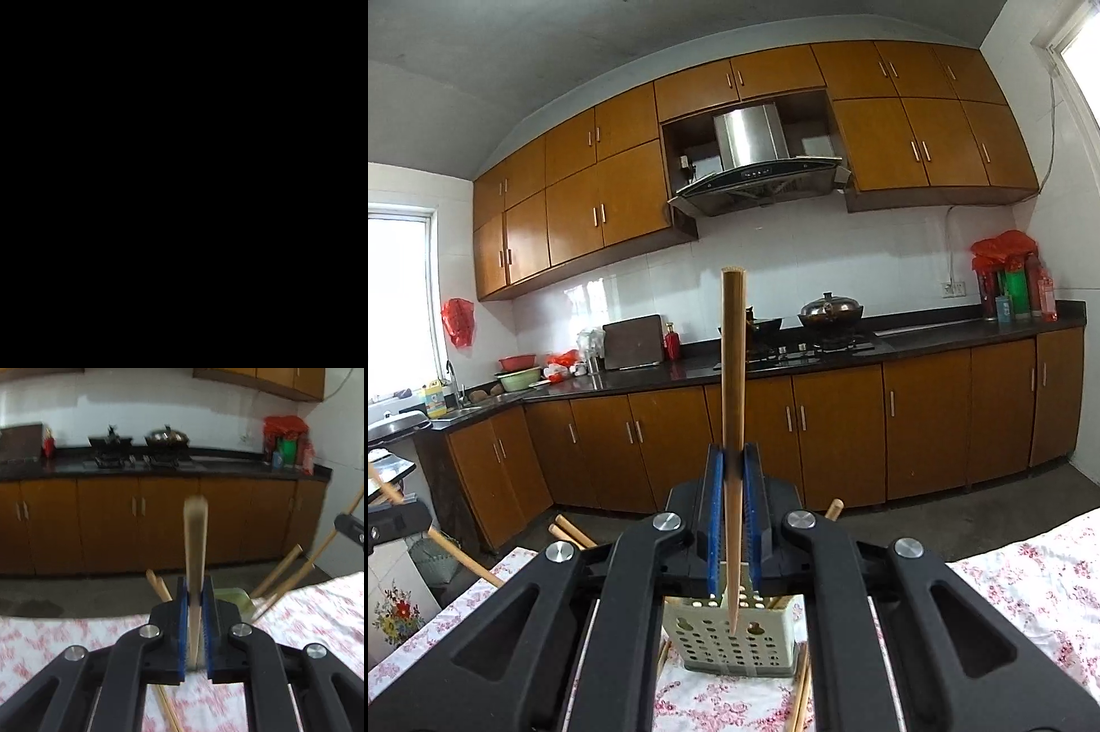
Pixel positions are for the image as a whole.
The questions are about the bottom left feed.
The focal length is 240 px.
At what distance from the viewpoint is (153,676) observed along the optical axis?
0.068 metres

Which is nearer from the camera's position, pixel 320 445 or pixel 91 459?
pixel 91 459

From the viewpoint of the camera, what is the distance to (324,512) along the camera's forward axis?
6.042ft

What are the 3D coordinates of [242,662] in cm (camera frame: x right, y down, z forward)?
(1.9, 3.6, 7.0)

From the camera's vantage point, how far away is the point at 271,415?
1898 mm

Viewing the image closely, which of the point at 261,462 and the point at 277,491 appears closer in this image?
the point at 277,491

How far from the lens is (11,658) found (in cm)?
35.3

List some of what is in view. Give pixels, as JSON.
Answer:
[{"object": "chopstick", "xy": [195, 543]}]

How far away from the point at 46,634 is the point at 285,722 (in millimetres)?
520

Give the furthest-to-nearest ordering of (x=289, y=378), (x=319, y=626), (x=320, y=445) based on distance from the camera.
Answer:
(x=320, y=445) > (x=289, y=378) > (x=319, y=626)

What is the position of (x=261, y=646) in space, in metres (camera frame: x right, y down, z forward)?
(0.025, 0.031, 0.069)

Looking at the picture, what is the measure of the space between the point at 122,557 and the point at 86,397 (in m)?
1.251

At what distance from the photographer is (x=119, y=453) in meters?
1.474

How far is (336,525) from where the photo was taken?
201 mm

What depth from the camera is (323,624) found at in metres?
0.516

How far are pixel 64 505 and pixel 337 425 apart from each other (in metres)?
2.136

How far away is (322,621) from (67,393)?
6.796ft

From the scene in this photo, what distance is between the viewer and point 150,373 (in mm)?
1512
